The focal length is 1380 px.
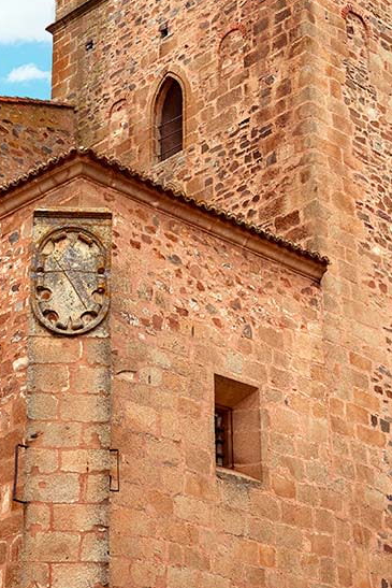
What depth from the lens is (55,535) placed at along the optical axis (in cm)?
950

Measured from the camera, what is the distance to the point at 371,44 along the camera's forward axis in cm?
1452

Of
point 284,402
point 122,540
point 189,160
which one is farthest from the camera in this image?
point 189,160

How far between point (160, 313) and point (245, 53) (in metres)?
4.49

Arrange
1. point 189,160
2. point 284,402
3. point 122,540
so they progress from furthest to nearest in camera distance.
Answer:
point 189,160
point 284,402
point 122,540

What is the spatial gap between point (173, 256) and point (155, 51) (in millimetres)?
5164

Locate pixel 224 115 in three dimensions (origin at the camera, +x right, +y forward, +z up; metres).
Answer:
(0.30, 14.31, 1.86)

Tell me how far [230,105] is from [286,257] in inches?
107

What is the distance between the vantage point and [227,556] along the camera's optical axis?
412 inches

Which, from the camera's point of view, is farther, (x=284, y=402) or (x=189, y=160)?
(x=189, y=160)

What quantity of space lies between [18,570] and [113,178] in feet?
10.2

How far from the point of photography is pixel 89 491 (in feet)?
31.6

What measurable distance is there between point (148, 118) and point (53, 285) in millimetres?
5429

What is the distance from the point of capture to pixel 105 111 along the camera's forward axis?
16.1 metres

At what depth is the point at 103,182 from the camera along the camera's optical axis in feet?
35.1

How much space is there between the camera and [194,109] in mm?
14759

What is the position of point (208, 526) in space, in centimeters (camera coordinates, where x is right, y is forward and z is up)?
(10, 1042, -173)

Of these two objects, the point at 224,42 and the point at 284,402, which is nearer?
the point at 284,402

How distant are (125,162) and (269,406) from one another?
495 centimetres

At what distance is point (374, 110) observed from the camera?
1416 cm

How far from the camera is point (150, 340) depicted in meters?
10.6

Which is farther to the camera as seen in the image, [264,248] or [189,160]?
[189,160]

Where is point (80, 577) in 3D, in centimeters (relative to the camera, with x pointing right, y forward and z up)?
(-78, 938, -190)
